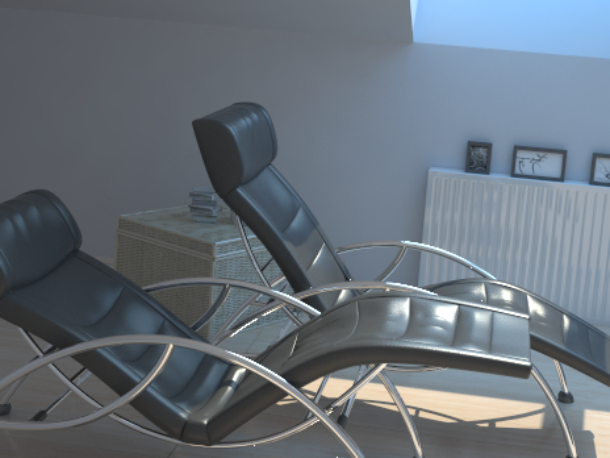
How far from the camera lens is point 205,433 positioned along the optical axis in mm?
3885

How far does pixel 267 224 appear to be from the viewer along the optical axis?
4725 millimetres

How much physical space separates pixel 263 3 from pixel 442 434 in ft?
8.93

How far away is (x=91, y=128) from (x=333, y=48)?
1556 mm

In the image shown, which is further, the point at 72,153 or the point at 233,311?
the point at 72,153

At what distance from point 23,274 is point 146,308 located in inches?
21.8

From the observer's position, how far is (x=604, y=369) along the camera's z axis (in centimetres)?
464

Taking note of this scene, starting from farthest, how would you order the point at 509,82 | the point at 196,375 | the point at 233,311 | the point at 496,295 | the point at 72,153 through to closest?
the point at 72,153 → the point at 509,82 → the point at 233,311 → the point at 496,295 → the point at 196,375

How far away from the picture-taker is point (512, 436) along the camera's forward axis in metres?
4.93

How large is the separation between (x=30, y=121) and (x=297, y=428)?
3.89 metres

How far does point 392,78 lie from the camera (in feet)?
21.9

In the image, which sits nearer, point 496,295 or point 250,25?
point 496,295

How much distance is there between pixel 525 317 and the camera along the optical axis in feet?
13.8

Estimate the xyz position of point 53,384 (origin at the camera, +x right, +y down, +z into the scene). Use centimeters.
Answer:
(-110, 68, 516)

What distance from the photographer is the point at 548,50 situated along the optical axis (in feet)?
21.3

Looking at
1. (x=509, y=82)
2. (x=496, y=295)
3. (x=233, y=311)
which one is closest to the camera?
(x=496, y=295)

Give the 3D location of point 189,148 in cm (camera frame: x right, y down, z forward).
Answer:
(-69, -48, 697)

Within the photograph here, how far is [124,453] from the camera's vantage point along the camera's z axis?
4509 mm

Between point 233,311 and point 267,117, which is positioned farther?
point 233,311

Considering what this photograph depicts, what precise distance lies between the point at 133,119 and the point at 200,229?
1.25 m

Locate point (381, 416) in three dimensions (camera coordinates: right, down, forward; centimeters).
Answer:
(33, 81, 505)

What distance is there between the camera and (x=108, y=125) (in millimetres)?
7035

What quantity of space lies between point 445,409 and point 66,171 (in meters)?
3.08
